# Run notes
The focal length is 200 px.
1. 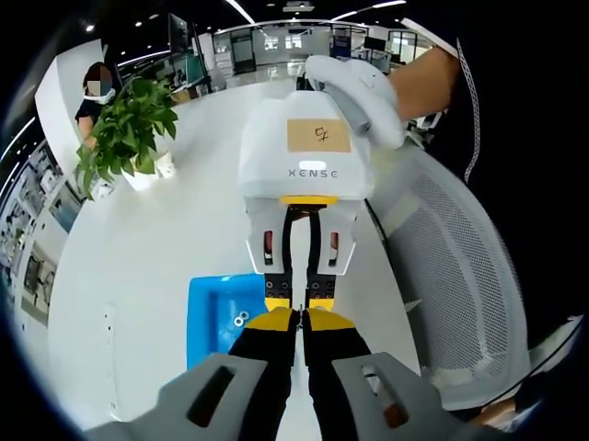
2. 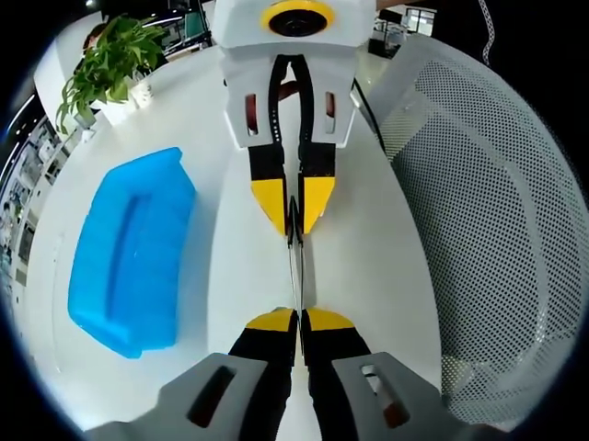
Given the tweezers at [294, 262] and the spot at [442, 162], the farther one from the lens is the spot at [442, 162].
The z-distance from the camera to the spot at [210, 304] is one hundred twenty-five millimetres.
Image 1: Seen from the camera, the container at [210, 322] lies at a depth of two hundred fifty-two millimetres.
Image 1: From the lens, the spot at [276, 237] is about one hundred forty-six millimetres away.
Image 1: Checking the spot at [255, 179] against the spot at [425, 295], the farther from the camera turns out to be the spot at [425, 295].
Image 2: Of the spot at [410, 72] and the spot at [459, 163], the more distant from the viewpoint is the spot at [410, 72].
